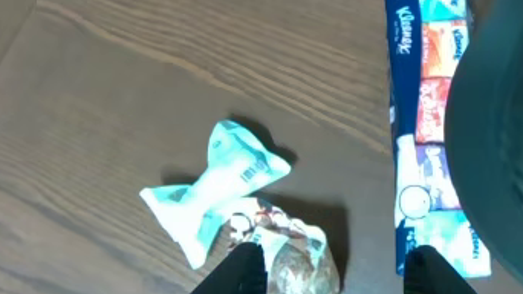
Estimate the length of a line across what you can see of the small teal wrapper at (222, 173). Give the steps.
Physical size ≈ 11.8 cm
Opposite edges: (167, 233), (256, 137)
Apparent size = √((256 - 167)² + (233 - 137)²) = 131 px
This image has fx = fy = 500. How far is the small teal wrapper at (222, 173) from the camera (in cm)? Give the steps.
Distance from the camera = focal length × physical size / apparent size = 500 × 11.8 / 131 = 45.0 cm
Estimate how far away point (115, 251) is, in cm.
48.9
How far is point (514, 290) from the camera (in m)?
0.427
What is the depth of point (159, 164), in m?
0.506
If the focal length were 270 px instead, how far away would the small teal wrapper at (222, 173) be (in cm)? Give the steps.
Distance from the camera = focal length × physical size / apparent size = 270 × 11.8 / 131 = 24.3 cm
